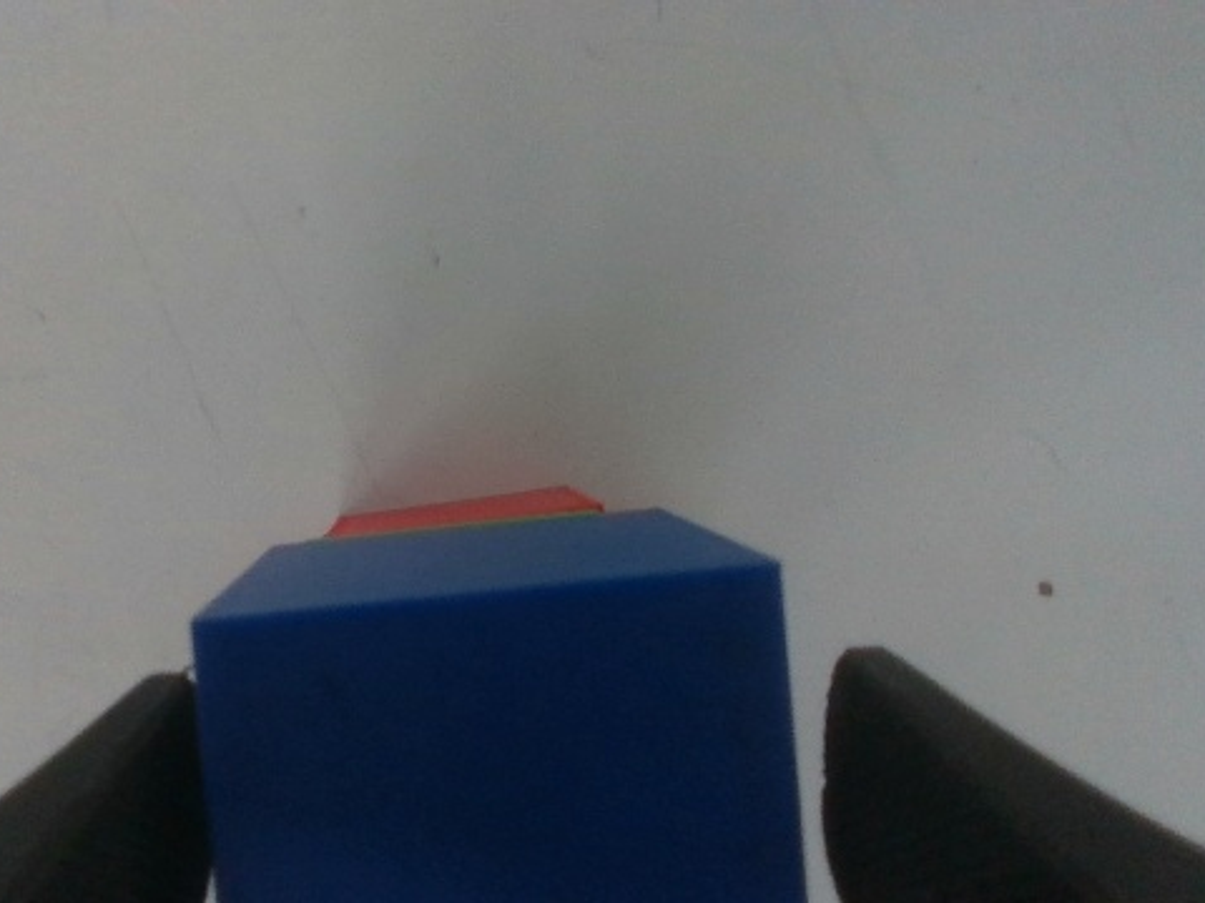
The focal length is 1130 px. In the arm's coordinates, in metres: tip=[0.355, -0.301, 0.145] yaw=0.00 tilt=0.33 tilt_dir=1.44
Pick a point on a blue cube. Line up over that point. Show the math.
Blue cube: at (498, 691)
Where the gripper would land: (532, 729)
Error right in the picture ≈ -0.004 m
Error up in the picture ≈ 0.008 m
Picture right, in the arm's axes = (cos(yaw), sin(yaw)) = (cos(0.00), sin(0.00)) = (1.000, 0.000)
Picture up, in the arm's axes = (-sin(yaw), cos(yaw)) = (0.000, 1.000)
Move = error right × picture right + error up × picture up = -0.004 × (1.000, 0.000) + 0.008 × (0.000, 1.000) = (-0.004, 0.008) m
Target = tip + move = (0.355, -0.301) + (-0.004, 0.008) = (0.351, -0.293) m
Length of the move = √((-0.004)² + 0.008²) = 0.009 m
Lined up before moving (within 0.02 m)? 0.009 < 0.02, so yes
